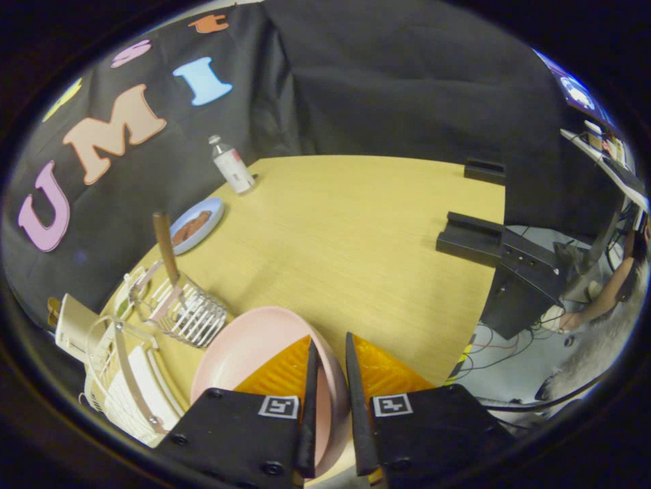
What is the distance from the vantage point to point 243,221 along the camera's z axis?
0.442 metres

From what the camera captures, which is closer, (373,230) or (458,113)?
(373,230)

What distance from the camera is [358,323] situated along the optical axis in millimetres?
204

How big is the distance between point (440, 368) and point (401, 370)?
0.312 feet

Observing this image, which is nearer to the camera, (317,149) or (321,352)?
(321,352)

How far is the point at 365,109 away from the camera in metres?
0.761

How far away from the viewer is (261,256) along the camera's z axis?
0.332 meters

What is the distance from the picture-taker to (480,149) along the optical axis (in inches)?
23.37

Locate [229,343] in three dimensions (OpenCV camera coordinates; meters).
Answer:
(-0.104, 0.119, 0.199)

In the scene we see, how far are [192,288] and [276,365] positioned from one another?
6.53 inches

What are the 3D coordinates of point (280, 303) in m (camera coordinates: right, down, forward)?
(-0.055, 0.080, 0.254)

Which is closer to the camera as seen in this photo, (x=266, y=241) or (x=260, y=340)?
(x=260, y=340)

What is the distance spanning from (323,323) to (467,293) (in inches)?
6.02

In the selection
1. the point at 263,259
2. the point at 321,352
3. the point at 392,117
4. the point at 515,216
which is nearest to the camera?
the point at 321,352

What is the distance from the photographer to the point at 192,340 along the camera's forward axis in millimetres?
206

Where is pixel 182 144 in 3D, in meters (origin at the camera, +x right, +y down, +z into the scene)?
(-0.541, -0.440, 0.626)

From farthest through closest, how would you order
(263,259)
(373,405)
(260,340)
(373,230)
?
1. (263,259)
2. (373,230)
3. (260,340)
4. (373,405)

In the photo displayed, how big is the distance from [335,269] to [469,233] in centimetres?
16.4

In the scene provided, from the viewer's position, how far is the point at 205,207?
56.6cm

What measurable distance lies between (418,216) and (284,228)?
213 mm

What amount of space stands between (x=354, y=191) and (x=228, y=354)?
34.5 cm

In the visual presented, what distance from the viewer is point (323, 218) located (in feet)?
1.152

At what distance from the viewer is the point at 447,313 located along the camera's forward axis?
177mm
